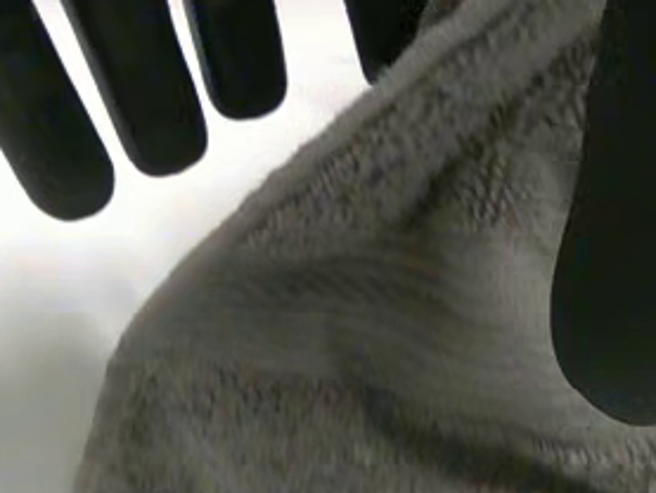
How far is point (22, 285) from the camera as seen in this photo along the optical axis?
8.53 inches

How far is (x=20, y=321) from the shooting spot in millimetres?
204

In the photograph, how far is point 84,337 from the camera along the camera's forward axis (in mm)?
203

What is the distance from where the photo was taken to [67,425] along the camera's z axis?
0.580ft
